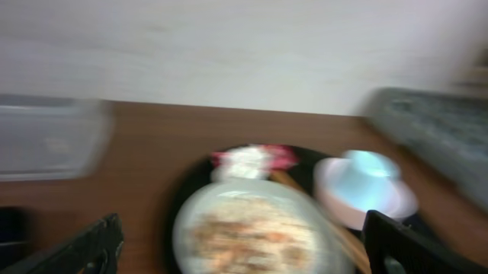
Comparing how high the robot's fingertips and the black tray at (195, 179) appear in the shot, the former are lower.
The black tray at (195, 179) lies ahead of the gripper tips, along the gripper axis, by 23.1 cm.
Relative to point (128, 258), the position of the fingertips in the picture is higher.
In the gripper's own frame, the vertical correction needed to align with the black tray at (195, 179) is 14.5 cm down.
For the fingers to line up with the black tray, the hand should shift 7.2 cm left.
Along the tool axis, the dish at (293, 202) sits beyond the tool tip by 20.1 cm.
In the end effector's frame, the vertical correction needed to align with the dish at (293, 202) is 16.2 cm down.
